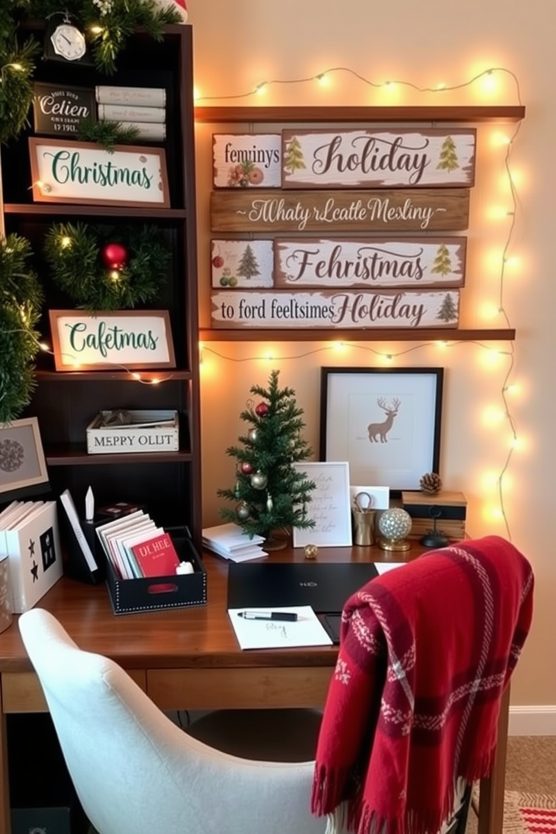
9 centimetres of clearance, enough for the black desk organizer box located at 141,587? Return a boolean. false
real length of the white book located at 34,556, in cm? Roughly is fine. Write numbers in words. twenty-four centimetres
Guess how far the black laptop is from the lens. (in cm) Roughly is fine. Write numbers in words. two hundred eighteen centimetres
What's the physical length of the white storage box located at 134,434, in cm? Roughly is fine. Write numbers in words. twenty-one centimetres
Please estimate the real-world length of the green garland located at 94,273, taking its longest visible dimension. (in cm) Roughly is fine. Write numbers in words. twenty-seven centimetres
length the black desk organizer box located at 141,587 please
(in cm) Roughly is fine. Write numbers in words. thirty centimetres
